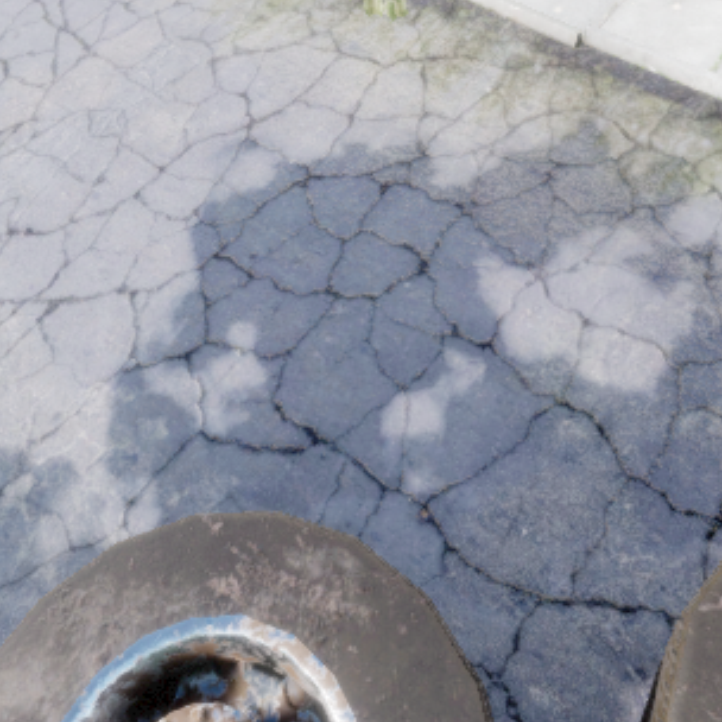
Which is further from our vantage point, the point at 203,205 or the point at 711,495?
the point at 203,205

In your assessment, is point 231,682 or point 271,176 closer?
point 231,682

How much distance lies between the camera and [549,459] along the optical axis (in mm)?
4662

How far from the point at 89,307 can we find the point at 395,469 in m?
2.63

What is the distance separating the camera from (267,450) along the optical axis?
4924 millimetres

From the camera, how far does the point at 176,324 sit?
5446 mm

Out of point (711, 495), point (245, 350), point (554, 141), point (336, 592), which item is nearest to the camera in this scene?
point (336, 592)

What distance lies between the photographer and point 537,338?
16.5ft

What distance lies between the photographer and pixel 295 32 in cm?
672

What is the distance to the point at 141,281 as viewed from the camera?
5661mm

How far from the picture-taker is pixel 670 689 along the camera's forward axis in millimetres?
1700

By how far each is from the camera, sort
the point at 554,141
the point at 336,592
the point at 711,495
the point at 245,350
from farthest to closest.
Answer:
the point at 554,141 > the point at 245,350 > the point at 711,495 > the point at 336,592

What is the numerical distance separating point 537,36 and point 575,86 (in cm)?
68

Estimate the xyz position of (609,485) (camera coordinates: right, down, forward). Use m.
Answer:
(1.41, 0.67, 4.55)

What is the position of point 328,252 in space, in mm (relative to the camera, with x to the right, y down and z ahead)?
(-245, -828, 5547)

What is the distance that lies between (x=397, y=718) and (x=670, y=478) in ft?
10.7

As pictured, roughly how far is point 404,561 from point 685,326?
229cm

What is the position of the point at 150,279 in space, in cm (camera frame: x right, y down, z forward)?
(-160, -65, 566)

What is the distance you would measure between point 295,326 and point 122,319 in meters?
1.32

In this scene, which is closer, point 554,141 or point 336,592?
point 336,592

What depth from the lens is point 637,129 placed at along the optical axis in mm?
5674

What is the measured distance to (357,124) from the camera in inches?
240

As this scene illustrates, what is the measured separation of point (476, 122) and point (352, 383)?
2.43 metres
